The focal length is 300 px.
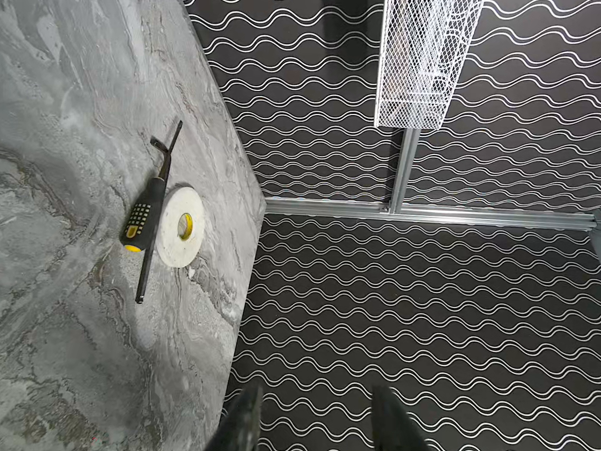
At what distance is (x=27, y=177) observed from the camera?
0.900 feet

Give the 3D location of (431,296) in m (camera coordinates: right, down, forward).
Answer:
(0.342, 0.170, 0.778)

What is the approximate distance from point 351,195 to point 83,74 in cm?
70.4

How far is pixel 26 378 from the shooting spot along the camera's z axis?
0.958 ft

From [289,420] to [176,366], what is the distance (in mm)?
326

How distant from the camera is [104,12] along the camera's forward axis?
1.082 ft

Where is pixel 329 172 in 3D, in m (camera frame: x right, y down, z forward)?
(0.083, -0.139, 0.827)

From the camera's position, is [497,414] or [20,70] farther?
[497,414]

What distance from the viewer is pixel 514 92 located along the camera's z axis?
534 mm

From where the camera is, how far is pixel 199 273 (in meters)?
0.572

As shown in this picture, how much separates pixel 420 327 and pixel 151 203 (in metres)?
0.652

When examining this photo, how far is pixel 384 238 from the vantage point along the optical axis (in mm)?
885

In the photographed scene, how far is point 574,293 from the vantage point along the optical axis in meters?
0.707

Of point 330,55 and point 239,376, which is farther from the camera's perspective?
point 239,376

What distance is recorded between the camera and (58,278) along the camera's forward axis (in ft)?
1.022

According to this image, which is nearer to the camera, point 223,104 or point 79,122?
point 79,122

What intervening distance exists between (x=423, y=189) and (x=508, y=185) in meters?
0.209

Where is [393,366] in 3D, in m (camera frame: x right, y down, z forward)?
(0.221, 0.307, 0.718)

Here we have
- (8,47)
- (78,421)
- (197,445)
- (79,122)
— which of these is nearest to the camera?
(8,47)

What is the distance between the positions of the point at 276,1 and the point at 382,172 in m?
0.459

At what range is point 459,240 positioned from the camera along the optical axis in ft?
2.755

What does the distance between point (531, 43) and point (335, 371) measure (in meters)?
0.727

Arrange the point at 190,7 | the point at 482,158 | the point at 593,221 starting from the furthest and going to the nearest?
the point at 593,221, the point at 482,158, the point at 190,7
